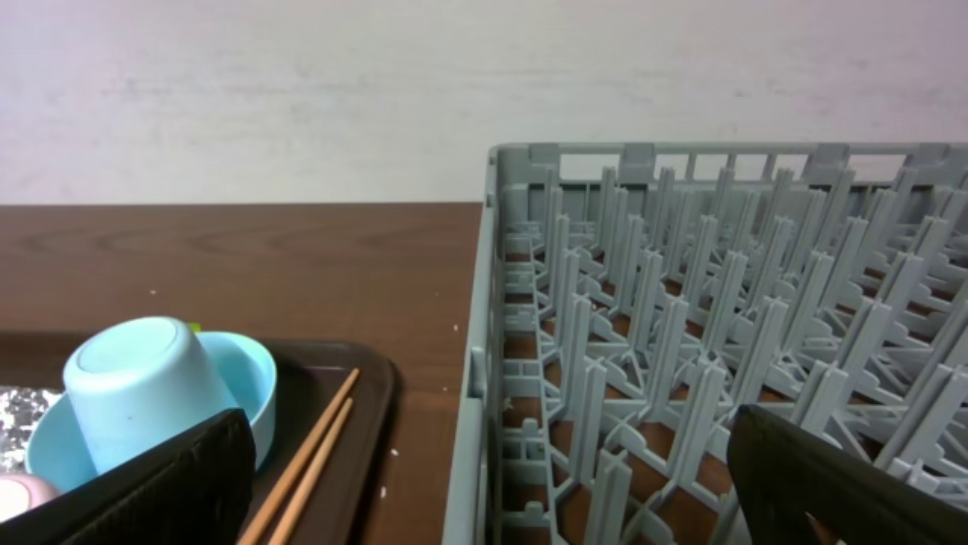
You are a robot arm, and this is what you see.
Query: Would you be wrong to say the shallow light-blue dish at <58, 459> is in neither the centre nor the right of the picture?
Options: yes | no
Result: no
Query: If I rotate the picture 90 degrees clockwise, is the gripper below or above the light-blue cup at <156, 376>?
Options: above | below
Result: below
Query: Swiping the light-blue cup away from the gripper: right or left, from the camera's view?
Options: right | left
Result: left
